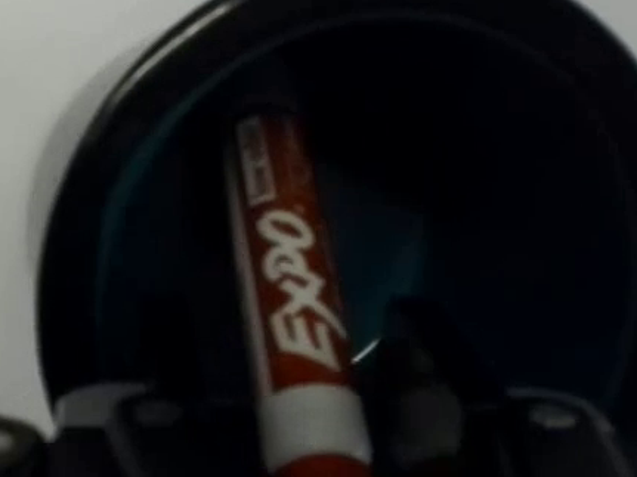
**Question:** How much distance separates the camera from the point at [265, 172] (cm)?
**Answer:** About 19.7 centimeters

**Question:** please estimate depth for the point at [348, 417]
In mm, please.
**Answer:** About 169 millimeters

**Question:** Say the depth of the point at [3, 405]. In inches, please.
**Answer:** About 9.5 inches

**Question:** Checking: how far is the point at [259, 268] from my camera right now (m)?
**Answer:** About 0.186 meters

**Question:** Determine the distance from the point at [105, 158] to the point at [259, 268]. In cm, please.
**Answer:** About 3.8 centimeters

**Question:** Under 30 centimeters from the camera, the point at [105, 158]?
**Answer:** Yes

